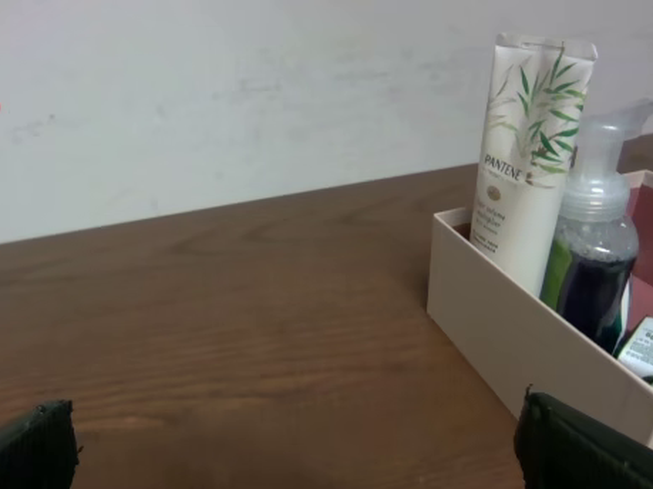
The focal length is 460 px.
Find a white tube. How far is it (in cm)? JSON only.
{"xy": [528, 149], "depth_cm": 25.0}
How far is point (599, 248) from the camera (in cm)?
27.1
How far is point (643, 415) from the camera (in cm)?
19.0
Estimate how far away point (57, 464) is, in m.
0.089
